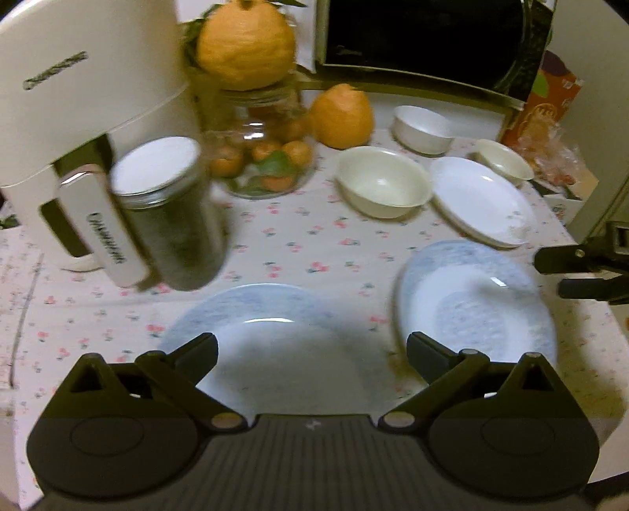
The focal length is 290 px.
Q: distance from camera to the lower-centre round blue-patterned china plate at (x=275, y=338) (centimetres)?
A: About 23.4 centimetres.
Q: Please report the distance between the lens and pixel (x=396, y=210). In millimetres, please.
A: About 301 millimetres.
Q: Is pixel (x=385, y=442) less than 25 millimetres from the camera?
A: No.
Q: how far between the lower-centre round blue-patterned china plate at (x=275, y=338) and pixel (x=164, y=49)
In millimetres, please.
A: About 272 millimetres.
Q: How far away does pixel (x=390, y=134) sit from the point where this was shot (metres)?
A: About 0.475 metres.
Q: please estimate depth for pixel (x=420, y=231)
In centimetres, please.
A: About 33.1 centimetres.
